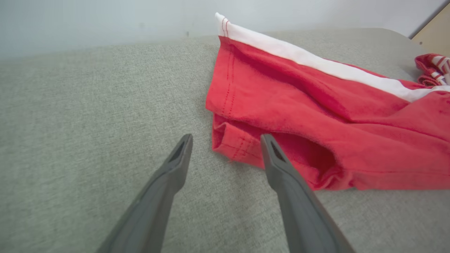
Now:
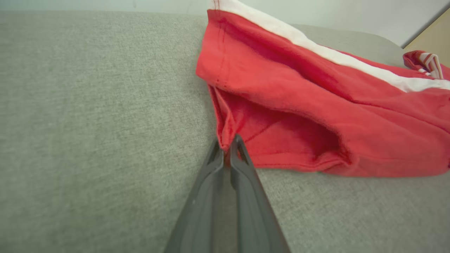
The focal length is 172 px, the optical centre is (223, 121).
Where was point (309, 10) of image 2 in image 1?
[315, 17]
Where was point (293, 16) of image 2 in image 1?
[300, 25]
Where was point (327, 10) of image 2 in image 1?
[334, 15]
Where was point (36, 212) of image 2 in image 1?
out of view
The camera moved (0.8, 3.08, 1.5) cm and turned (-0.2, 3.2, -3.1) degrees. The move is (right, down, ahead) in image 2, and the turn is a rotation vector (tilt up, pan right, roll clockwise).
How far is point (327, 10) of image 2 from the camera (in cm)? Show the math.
In image 1: (334, 15)
Lens distortion: too large to triangulate
Estimated depth ≈ 47.9 cm
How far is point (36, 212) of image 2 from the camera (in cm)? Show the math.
In image 1: out of view, so can't triangulate
Estimated depth ≈ 6.0 cm
